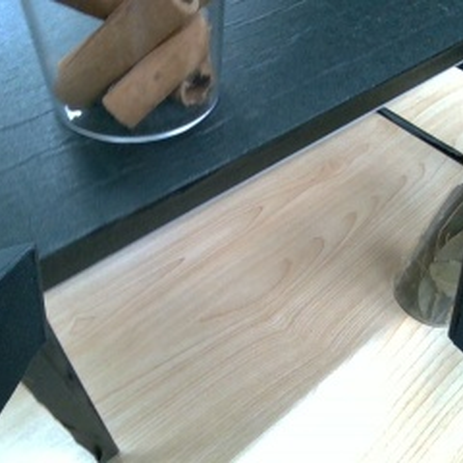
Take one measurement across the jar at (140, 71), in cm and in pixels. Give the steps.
True size ≈ 6.1 cm
Edges: (43, 71), (218, 71)
Apparent size = 218 - 43 = 175 px
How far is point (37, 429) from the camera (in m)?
0.297
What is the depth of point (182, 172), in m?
0.139
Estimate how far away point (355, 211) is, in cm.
42.5
